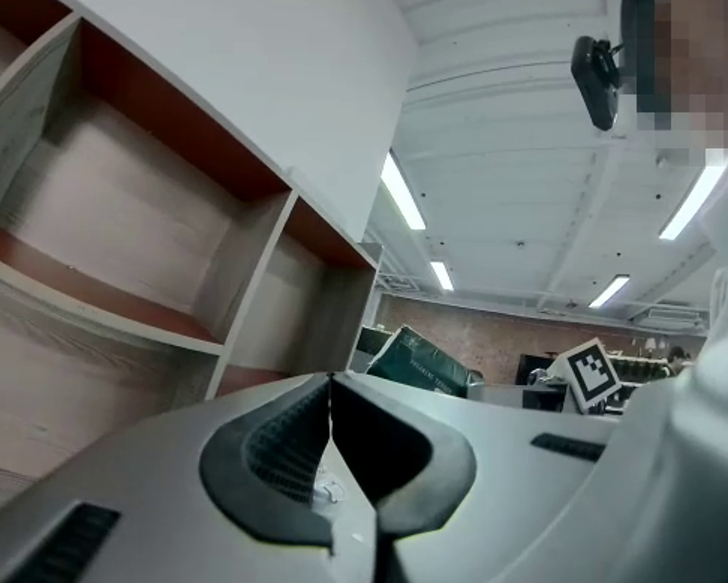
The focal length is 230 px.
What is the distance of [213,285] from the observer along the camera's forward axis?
26.2 centimetres

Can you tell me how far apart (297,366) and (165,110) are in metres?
0.49

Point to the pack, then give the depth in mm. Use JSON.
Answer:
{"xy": [420, 357], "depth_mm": 231}

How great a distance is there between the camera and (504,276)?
12.584 ft

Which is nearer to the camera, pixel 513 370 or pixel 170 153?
pixel 170 153

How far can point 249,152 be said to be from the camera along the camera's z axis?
7.71 inches

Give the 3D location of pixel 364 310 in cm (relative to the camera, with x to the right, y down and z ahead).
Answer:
(0.2, 3.8, 44.1)

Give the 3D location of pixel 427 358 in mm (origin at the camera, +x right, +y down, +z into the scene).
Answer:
(66, 70, 232)

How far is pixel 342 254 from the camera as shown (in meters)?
0.43

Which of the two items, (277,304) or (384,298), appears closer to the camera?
(277,304)

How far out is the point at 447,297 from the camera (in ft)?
16.61

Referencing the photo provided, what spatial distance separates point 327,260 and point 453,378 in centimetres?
34.8

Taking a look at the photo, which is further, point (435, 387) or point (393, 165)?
point (393, 165)

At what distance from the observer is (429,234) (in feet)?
10.78

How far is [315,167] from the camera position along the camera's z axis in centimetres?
44.1

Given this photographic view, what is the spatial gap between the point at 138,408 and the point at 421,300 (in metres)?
5.37

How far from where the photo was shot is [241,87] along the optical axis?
258 mm

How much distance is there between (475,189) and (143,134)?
8.761ft
